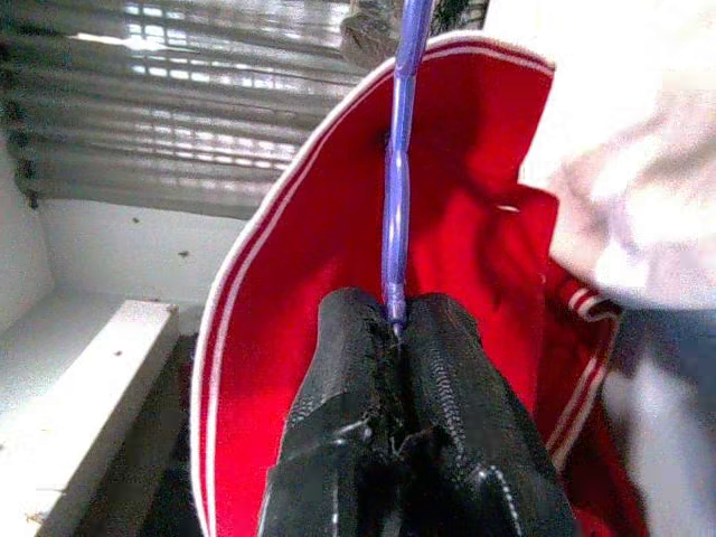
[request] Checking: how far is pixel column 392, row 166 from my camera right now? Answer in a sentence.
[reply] Measured from the camera, pixel column 392, row 166 is 0.106 m away.
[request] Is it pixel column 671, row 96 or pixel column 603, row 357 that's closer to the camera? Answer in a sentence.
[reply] Of pixel column 603, row 357 and pixel column 671, row 96, the one nearer the lens is pixel column 671, row 96.
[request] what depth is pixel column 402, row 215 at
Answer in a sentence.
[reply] Seen from the camera, pixel column 402, row 215 lies at a depth of 0.101 m.
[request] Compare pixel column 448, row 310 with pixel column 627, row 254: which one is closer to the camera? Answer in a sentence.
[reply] In the comparison between pixel column 448, row 310 and pixel column 627, row 254, the closer to the camera is pixel column 448, row 310.
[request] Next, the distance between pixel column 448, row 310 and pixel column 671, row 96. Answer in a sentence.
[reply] Pixel column 448, row 310 and pixel column 671, row 96 are 0.140 m apart.
